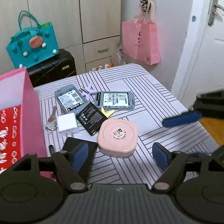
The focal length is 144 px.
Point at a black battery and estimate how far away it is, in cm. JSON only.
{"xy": [90, 117], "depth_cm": 29.7}
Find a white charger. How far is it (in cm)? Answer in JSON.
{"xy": [67, 124], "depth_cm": 27.5}
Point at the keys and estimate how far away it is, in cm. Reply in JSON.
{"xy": [51, 121], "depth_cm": 29.6}
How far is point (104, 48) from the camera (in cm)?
114.1
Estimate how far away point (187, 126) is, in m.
0.31
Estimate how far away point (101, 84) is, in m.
0.41
